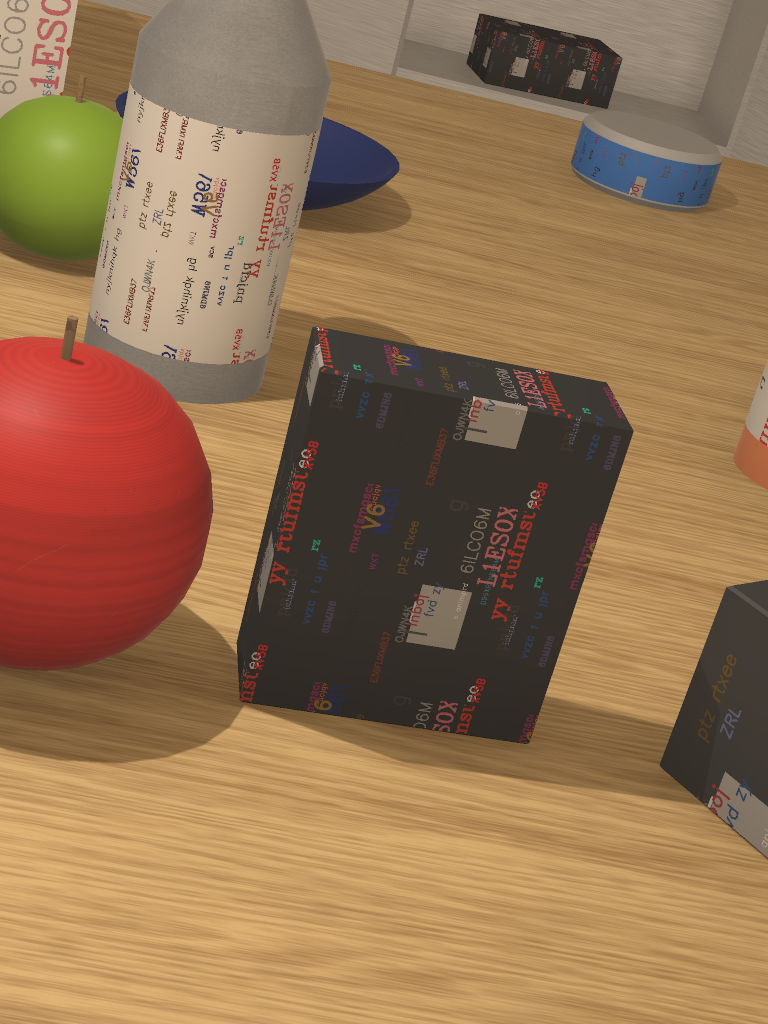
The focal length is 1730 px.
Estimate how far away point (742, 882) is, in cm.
41.4
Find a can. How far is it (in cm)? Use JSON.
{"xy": [646, 161], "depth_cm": 98.3}
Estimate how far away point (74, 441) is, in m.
0.381
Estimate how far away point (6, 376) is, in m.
0.389
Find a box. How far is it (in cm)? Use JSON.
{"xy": [427, 537], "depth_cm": 41.4}
